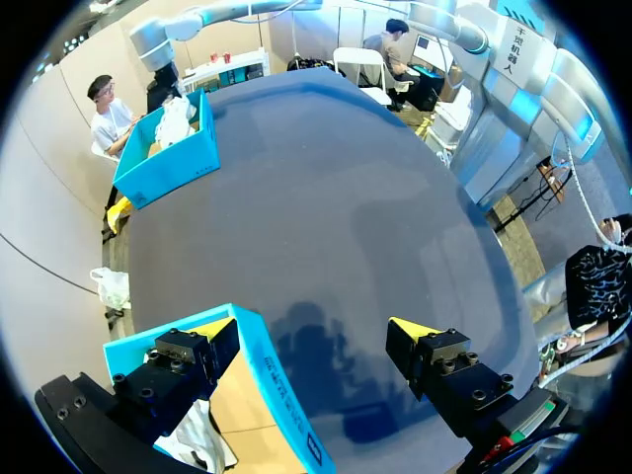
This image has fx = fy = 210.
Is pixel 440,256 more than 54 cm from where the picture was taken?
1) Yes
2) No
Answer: 2
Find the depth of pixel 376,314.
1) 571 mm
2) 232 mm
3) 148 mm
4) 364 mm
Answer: 4
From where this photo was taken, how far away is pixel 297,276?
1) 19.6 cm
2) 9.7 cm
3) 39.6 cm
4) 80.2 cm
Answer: 3
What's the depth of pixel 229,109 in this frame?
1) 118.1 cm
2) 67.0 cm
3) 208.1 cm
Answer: 2
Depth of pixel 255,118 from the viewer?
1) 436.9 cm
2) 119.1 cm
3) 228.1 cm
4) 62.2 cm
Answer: 4
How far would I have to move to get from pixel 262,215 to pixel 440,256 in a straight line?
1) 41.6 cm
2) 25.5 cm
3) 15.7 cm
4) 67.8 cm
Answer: 1
